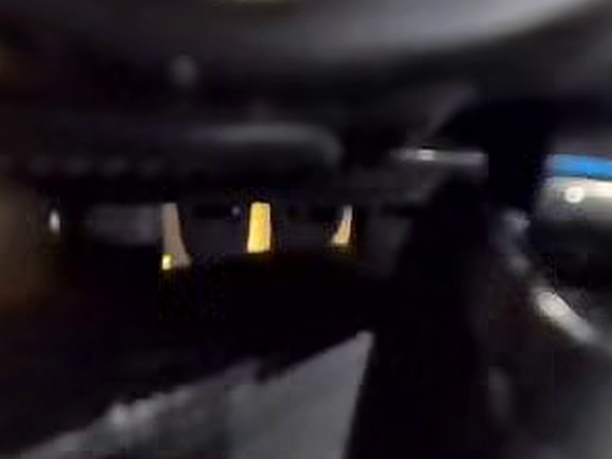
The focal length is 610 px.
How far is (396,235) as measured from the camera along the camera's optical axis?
87mm

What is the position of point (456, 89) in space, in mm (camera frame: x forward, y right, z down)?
(44, 10, -9)

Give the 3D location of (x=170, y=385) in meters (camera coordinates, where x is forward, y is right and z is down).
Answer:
(0.061, -0.014, 0.016)

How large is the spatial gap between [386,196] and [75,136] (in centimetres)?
2.6

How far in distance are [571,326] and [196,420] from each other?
3.9 centimetres

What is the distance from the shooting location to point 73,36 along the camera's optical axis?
4.0cm

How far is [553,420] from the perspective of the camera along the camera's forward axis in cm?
4.0

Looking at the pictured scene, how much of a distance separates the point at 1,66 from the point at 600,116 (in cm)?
4.2

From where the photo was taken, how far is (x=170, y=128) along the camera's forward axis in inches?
1.80

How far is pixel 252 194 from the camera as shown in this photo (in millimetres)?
61

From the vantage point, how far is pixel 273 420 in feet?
0.231

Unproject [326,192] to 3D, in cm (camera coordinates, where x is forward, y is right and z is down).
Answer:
(5.7, 0.2, -0.3)

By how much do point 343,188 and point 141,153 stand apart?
0.057 ft

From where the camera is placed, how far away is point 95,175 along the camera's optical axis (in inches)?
2.58

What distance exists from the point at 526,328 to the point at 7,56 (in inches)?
1.53

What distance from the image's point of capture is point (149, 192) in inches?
2.75

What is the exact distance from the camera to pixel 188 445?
63 mm
